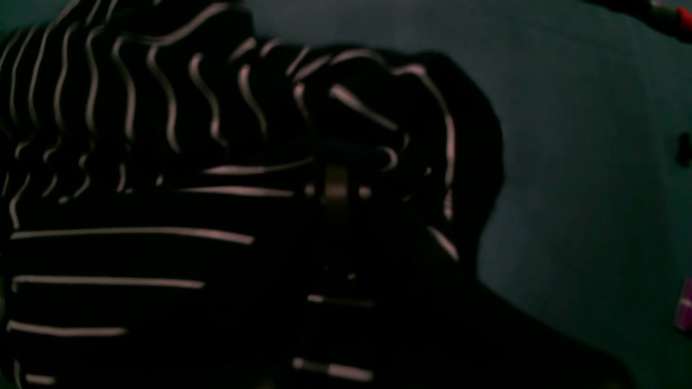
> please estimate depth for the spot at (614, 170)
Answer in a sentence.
The spot at (614, 170) appears at a camera distance of 15.0 centimetres.
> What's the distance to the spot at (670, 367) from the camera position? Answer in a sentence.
The range from the camera to the spot at (670, 367) is 12.7 centimetres.
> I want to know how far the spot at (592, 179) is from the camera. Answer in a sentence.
The distance between the camera and the spot at (592, 179) comes out to 15.0 centimetres.
